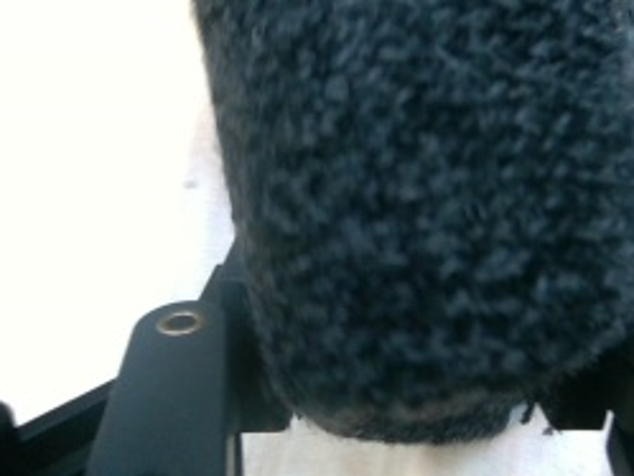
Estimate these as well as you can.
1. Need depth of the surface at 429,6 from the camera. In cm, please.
Approximately 6.2 centimetres.
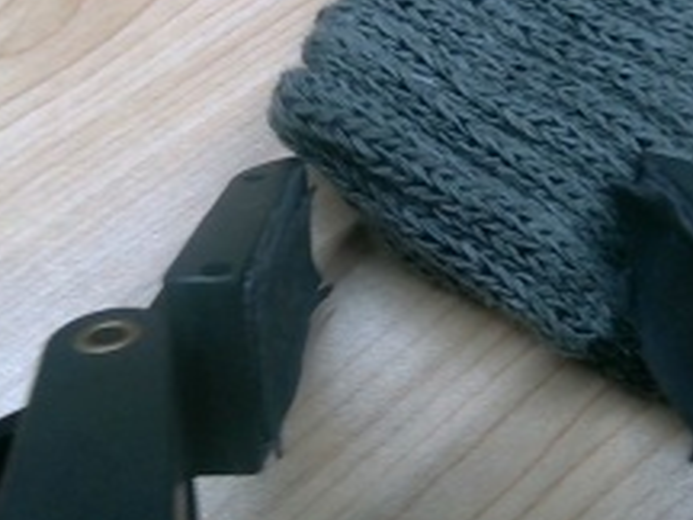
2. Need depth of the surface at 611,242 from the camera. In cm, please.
Approximately 8.8 centimetres.
